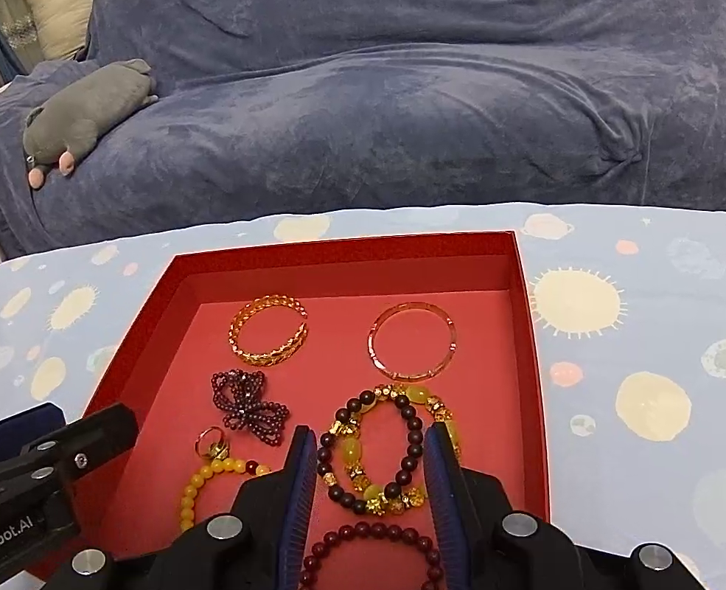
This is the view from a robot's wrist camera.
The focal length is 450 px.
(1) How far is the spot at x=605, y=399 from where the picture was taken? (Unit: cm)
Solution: 22.4 cm
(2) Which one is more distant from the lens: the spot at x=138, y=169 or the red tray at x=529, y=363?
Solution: the spot at x=138, y=169
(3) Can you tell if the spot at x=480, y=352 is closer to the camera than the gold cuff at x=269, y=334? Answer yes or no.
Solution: yes
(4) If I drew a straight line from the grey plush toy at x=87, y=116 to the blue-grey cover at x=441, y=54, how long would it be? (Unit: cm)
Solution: 85.6 cm
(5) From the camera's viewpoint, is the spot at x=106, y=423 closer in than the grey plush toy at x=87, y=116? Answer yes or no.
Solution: yes
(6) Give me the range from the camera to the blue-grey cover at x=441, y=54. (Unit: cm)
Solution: 87.0 cm
